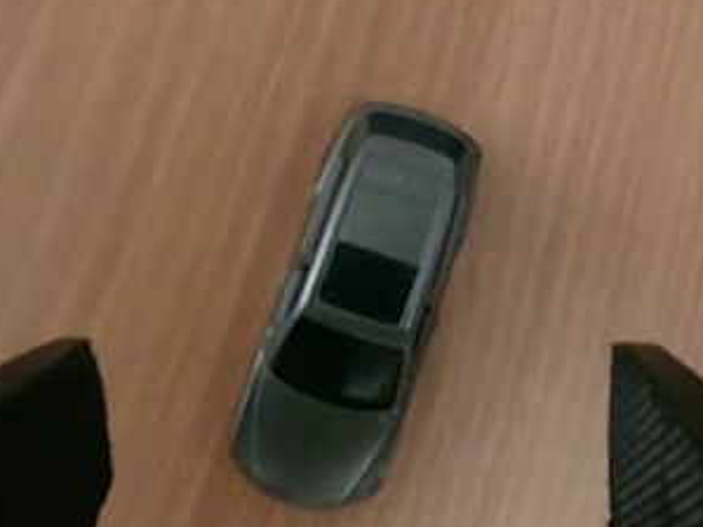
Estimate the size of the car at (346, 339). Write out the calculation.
Actual size ≈ 6.6 cm
Edge pixels: (291, 503), (423, 113)
Size in pixels = √((423 - 291)² + (503 - 113)²) = 412 px
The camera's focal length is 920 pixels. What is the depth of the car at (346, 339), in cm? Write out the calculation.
Distance from the camera = focal length · actual size / size in pixels = 920 · 6.6 / 412 = 14.7 cm
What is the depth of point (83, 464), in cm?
10.7
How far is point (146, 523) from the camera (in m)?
0.150
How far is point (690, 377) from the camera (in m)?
0.104
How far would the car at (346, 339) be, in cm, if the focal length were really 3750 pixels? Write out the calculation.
Distance from the camera = focal length · actual size / size in pixels = 3750 · 6.6 / 412 = 60.1 cm
